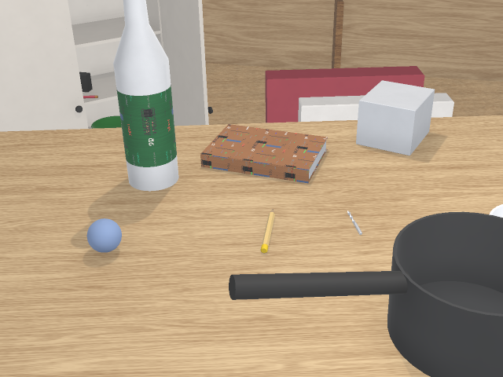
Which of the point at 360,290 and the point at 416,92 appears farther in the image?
the point at 416,92

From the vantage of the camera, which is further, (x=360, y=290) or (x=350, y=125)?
(x=350, y=125)

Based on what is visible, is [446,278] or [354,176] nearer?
[446,278]

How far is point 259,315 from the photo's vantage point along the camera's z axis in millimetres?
685

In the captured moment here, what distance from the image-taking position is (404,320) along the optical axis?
1.996 feet

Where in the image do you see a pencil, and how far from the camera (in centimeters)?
(267, 232), 81.1 centimeters

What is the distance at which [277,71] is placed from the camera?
102.40 inches

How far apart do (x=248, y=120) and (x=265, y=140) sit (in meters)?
2.432

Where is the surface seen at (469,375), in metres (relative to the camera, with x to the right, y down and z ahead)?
(0.202, 0.174, 0.580)

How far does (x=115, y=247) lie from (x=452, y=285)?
0.407 metres

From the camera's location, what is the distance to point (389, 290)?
583 mm

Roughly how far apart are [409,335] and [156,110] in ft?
1.514

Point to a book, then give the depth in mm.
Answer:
[265,152], 978 mm

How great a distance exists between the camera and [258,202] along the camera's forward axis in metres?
0.893

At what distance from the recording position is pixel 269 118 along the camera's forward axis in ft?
8.523

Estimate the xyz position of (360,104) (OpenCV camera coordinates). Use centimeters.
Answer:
(17.6, -13.7, 101.4)

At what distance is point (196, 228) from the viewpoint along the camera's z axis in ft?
2.742

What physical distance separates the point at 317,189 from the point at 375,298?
9.92 inches

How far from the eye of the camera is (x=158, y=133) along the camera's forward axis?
0.885m
